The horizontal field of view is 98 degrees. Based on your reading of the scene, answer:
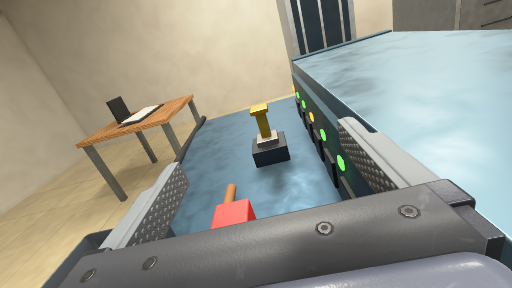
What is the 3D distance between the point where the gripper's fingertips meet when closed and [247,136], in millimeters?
630

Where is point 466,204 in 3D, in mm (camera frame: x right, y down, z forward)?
(62, 18, 66)

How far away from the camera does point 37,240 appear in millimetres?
2284

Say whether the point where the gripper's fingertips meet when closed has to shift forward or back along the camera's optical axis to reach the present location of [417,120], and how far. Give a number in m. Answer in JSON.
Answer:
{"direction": "forward", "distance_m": 0.026}

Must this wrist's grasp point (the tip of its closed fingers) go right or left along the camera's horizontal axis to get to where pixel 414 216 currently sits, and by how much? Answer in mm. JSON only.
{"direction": "right", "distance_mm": 36}

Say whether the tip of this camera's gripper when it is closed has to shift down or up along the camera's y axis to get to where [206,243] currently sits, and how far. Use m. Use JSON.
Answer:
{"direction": "down", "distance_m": 0.022}

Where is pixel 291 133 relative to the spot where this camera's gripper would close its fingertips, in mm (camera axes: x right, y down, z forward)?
(110, -40, 547)

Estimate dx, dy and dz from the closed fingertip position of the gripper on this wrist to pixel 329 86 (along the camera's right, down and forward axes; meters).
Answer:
(0.108, -0.092, 0.178)

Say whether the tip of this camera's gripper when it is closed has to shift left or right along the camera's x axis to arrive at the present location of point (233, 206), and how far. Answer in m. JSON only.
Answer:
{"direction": "left", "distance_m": 0.020}

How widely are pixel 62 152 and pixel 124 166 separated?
1.795 m

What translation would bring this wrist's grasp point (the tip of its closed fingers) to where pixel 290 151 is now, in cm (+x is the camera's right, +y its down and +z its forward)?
(9.2, 1.3, 44.9)

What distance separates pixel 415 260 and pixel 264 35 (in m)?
4.325

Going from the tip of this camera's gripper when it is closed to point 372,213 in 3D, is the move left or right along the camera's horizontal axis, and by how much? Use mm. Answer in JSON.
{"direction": "right", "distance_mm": 29}

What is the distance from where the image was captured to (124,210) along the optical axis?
91.05 inches

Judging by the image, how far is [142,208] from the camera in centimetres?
11.7

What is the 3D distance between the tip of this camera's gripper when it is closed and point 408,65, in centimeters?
28.9

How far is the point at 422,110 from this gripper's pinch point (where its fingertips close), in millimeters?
152

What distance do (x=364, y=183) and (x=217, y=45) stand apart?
4.263 metres

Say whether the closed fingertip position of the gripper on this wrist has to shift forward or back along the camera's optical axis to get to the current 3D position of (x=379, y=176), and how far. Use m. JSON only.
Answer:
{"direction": "back", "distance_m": 0.061}

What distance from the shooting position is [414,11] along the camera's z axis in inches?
79.61
